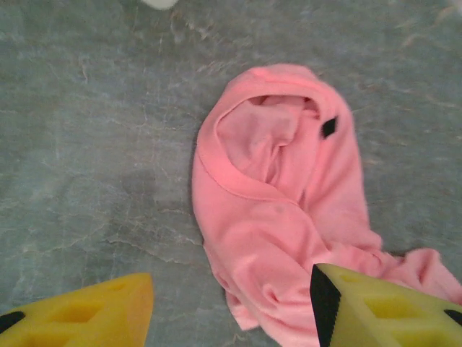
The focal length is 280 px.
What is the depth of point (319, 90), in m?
0.259
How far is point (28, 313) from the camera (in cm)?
6.6
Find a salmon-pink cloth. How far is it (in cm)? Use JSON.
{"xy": [279, 202], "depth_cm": 24.3}
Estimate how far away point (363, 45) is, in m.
0.317
